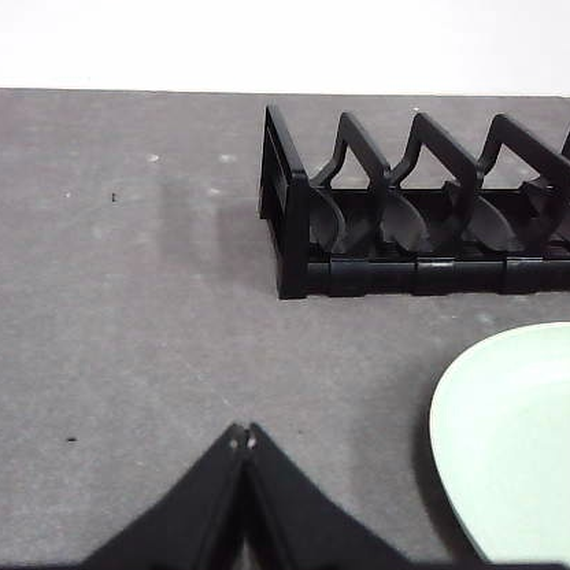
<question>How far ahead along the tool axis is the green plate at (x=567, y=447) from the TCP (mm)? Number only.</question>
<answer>124</answer>
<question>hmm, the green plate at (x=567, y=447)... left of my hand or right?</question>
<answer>right</answer>
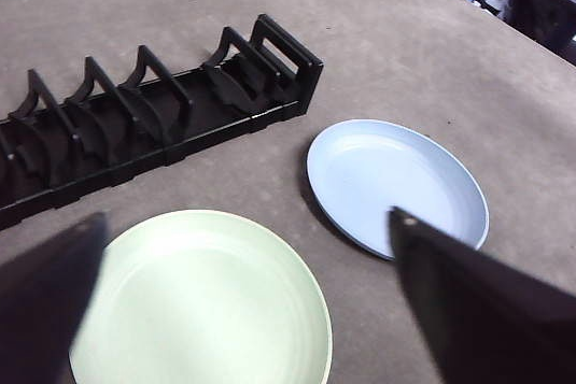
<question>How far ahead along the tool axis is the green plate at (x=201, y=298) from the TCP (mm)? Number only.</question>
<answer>220</answer>
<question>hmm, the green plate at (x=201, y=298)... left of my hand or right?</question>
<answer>left</answer>
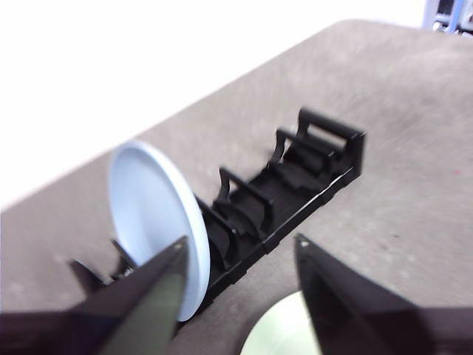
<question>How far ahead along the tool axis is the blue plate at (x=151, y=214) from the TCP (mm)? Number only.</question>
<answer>248</answer>
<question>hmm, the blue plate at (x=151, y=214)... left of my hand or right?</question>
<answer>left</answer>
